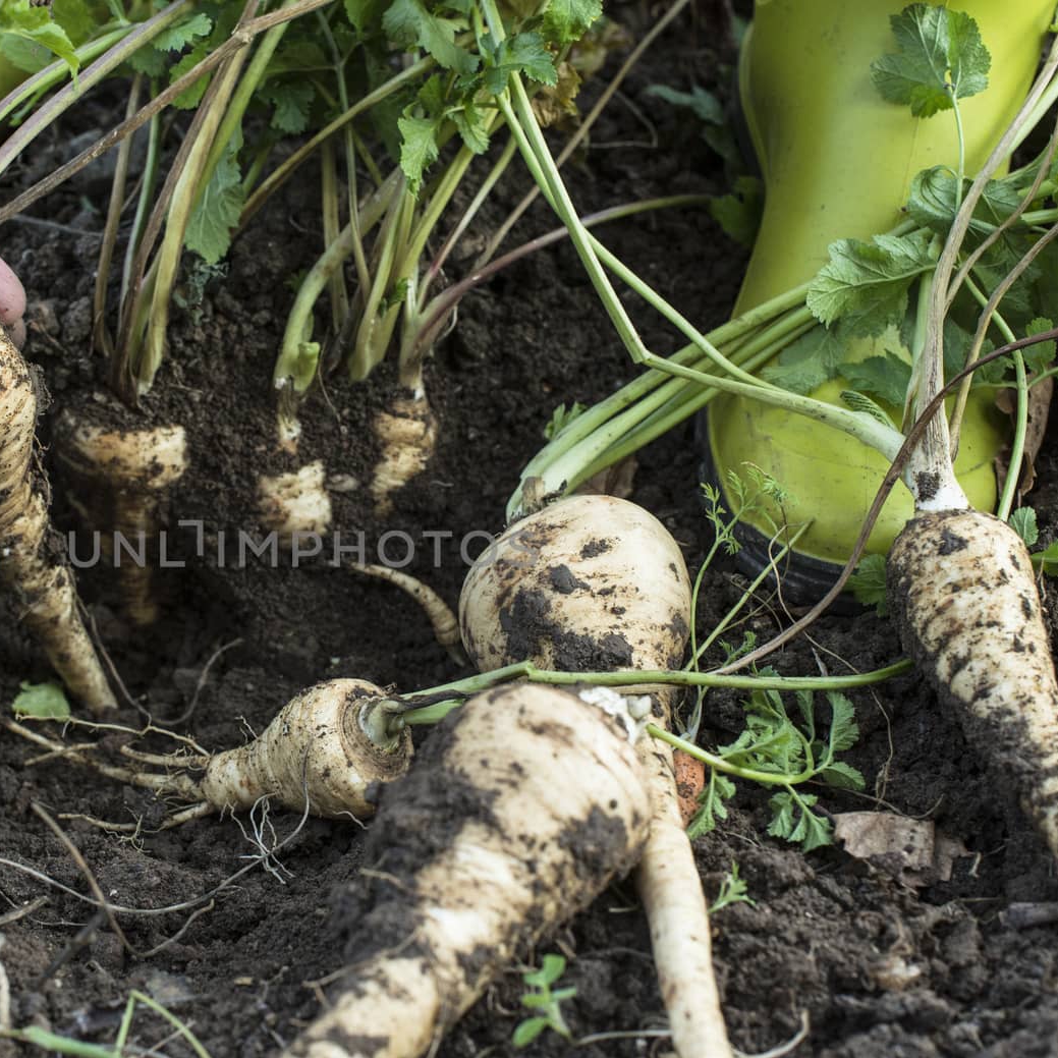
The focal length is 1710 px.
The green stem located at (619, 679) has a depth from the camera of 20.3 in.
